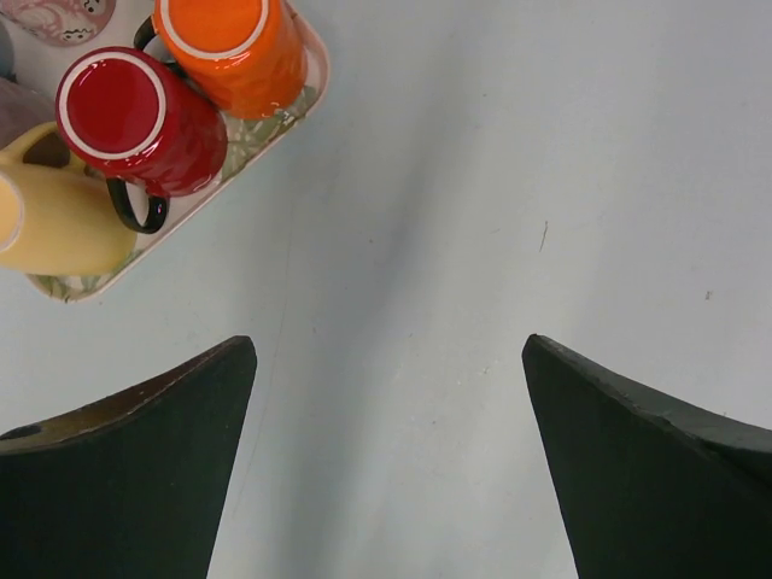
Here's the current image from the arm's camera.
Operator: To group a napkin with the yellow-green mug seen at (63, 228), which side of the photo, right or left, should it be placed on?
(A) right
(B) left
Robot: (B)
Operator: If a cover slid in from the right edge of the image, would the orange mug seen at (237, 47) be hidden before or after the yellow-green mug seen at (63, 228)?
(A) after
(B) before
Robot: (B)
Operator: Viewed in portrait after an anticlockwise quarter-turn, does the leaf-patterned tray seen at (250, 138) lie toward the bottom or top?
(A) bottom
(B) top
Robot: (A)
